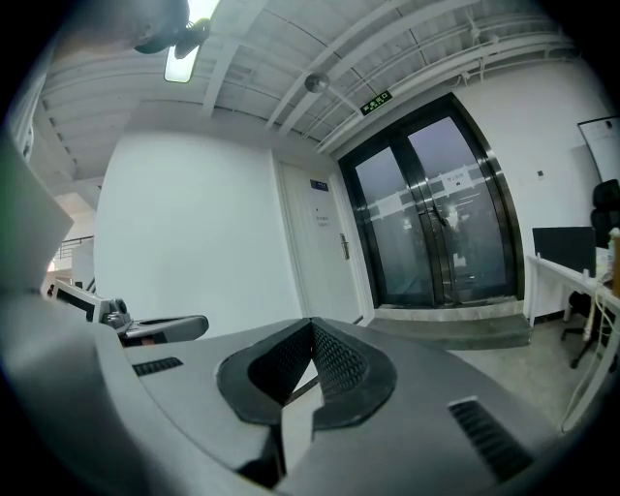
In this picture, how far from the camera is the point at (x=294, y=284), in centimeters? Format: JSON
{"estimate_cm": 119.5}
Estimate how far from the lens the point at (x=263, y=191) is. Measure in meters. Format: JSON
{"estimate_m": 1.182}
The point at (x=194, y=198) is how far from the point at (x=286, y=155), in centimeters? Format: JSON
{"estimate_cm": 106.9}
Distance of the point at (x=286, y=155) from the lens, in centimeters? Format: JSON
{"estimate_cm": 144.7}
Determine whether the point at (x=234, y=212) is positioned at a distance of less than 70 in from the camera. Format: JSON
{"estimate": true}
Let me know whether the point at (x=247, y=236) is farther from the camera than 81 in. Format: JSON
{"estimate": false}
